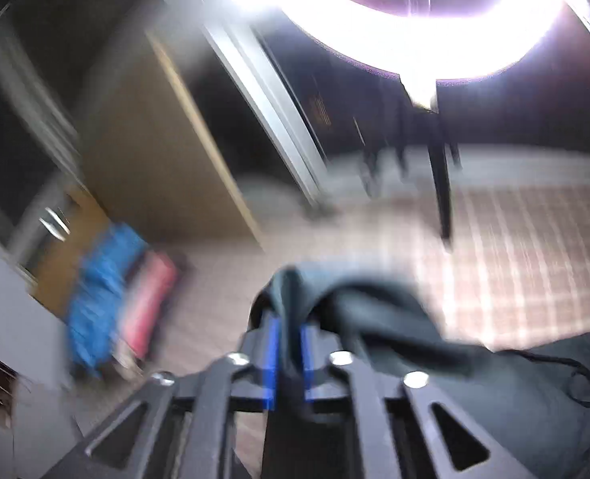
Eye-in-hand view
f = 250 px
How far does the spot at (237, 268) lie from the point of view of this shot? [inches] It's roughly 18.5 inches from the lens.
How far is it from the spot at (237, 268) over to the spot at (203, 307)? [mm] approx 103 millimeters
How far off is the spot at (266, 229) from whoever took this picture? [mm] Looks like 507 millimeters.
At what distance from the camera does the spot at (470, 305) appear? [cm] Its depth is about 23.6 centimeters.
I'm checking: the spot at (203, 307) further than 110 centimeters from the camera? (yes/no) no
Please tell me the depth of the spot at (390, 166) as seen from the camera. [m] Close to 0.450 meters.
